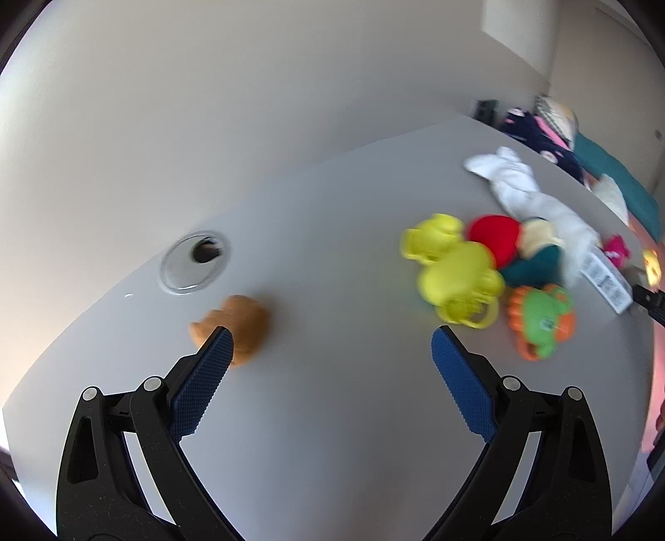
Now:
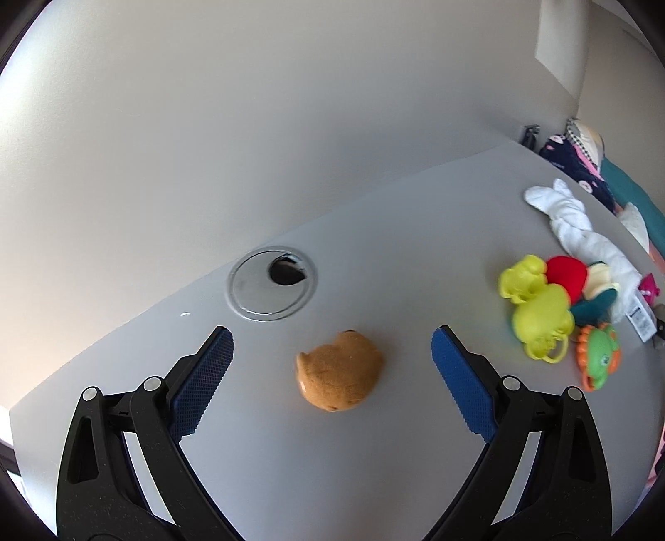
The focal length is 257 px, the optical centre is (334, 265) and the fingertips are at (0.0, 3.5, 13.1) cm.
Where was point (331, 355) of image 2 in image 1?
[217, 318]
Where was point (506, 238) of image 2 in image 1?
[436, 206]
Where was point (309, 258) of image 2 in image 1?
[226, 238]
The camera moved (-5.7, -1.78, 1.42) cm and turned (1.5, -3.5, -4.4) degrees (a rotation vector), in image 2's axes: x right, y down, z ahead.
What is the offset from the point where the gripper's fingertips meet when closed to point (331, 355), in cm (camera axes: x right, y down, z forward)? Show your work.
Same point in image 1: (217, 318)
Lens distortion: too large to triangulate
Depth ≈ 11.7 cm
Right of the camera ≈ -0.1 cm
Down from the camera ≈ 4.3 cm
From the fingertips = (right, down, depth) - fingertips = (-0.1, 4.3, 11.7) - (0.0, 3.5, 13.1) = (-0.1, 0.8, -1.4) cm
Between the fingers? yes
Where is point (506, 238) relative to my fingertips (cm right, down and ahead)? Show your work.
Same point in image 1: (436, 206)
Lens distortion: too large to triangulate
Depth ≈ 21.0 cm
Right of the camera ≈ 16.9 cm
Down from the camera ≈ -2.7 cm
From the fingertips = (right, down, depth) - fingertips = (16.9, -2.7, 21.0) - (0.0, 3.5, 13.1) = (16.9, -6.2, 7.9) cm
Between the fingers? no
